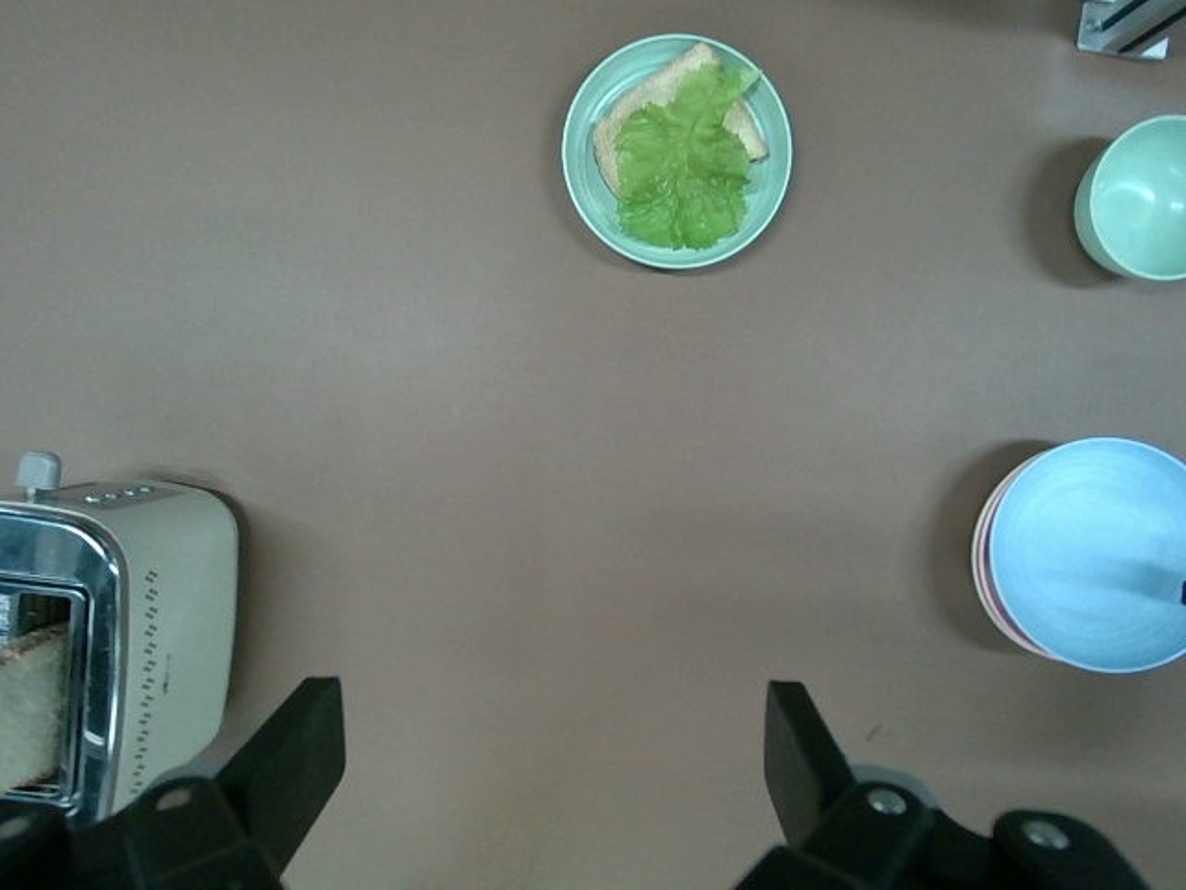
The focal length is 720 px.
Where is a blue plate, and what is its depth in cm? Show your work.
Location: (1094, 553)
Edge pixels: (1078, 440), (1078, 668)
Apparent size = 668 − 440 = 228 px
Physical size ≈ 20.4 cm
Distance = focal length × physical size / apparent size = 720 × 20.4 / 228 = 64.4 cm
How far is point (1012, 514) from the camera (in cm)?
63.8
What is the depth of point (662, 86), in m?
0.616
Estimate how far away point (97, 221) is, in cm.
63.4
